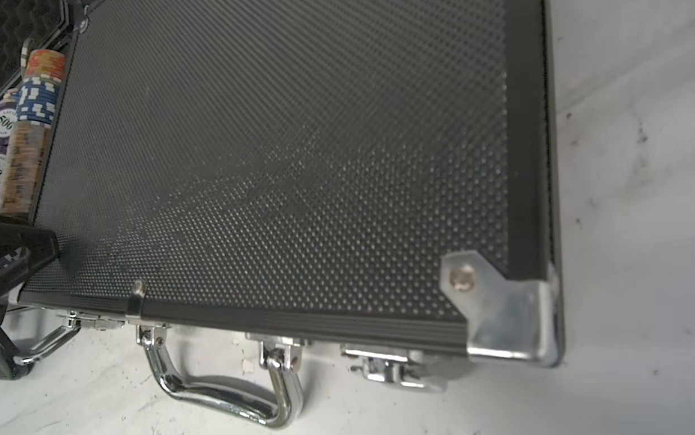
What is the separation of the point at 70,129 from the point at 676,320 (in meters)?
0.332

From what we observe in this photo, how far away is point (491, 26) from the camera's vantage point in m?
0.110

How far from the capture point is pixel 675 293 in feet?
0.389

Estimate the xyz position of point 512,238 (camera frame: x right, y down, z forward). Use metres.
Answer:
(0.038, 0.005, 0.092)

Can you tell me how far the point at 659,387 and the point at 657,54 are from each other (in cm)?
10.1

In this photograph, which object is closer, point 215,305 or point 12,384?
point 215,305

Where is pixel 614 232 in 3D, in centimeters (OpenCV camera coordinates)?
(8.6, 0.5, 13.0)

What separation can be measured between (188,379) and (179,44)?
0.577 feet

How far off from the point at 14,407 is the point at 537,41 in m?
0.469

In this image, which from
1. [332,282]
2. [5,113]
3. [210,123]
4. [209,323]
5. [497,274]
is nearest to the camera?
[497,274]

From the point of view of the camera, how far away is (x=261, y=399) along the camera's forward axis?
181 mm

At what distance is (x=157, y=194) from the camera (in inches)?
6.87

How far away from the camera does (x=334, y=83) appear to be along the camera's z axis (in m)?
0.135

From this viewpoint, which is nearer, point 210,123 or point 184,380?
point 210,123

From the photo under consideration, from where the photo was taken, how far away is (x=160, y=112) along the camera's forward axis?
0.633 ft

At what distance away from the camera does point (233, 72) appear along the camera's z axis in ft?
0.550

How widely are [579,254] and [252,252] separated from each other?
0.112 metres

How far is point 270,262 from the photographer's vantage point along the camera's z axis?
128 mm

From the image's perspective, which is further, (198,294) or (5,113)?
(5,113)

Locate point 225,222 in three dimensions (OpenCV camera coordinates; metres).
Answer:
(-0.048, 0.002, 0.145)

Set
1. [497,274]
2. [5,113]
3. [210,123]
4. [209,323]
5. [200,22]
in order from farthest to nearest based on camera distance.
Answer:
[5,113]
[200,22]
[210,123]
[209,323]
[497,274]

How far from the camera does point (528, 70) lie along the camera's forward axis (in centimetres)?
10.1

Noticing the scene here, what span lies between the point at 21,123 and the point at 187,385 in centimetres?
23.6
